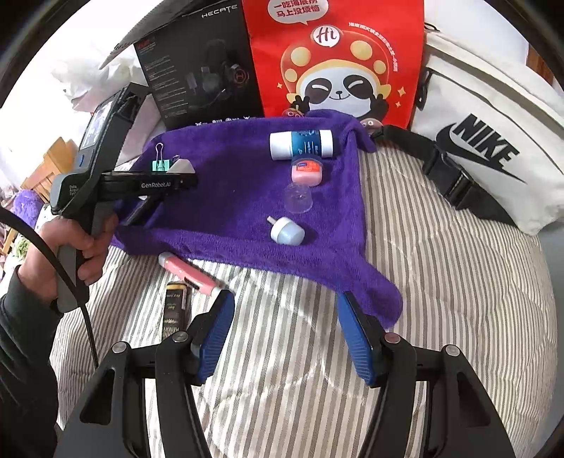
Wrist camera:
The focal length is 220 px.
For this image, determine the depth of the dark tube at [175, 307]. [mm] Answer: Depth: 171 mm.
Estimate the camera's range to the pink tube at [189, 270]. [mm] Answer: I'd say 186 mm.
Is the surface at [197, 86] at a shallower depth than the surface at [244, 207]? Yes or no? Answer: No
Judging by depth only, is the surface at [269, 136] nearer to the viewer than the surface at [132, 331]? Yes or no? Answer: No
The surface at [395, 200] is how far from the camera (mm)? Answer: I'd estimate 220 mm.
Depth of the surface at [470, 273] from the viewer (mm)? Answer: I'd estimate 160 mm.
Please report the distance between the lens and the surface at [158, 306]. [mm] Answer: About 183 mm from the camera.
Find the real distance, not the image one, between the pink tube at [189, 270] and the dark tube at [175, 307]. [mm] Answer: approx 37 mm
